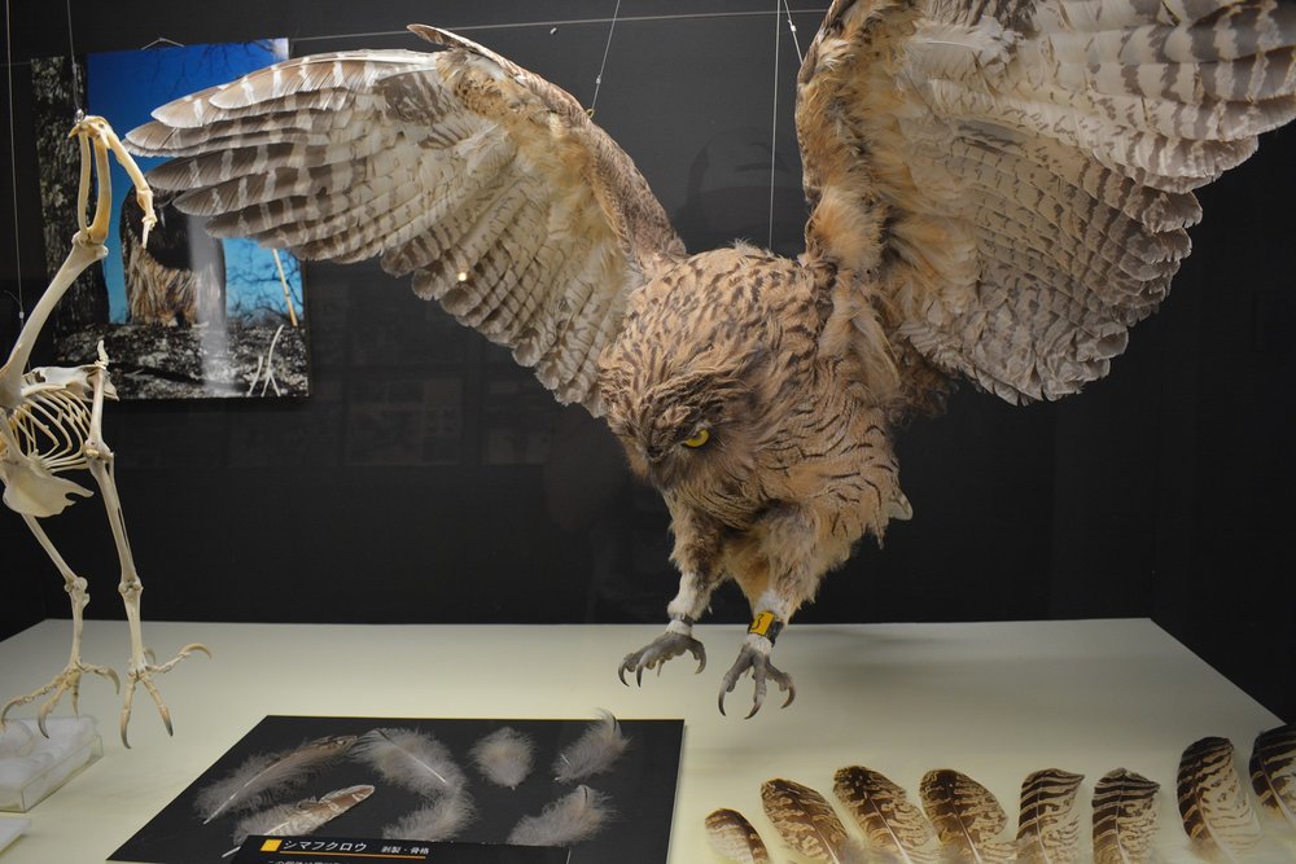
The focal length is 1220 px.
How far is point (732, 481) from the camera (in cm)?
156.9
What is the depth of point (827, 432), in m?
1.592
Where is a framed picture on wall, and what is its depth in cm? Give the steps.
Location: (180, 267)
Edge pixels: (97, 55), (219, 397)
Size in pixels = √((219 - 97)² + (397 - 55)²) = 363 px
Actual size ≈ 55.0 cm
Depth = focal length · actual size / size in pixels = 1220 · 55.0 / 363 = 184.8 cm
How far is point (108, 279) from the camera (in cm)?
182.8
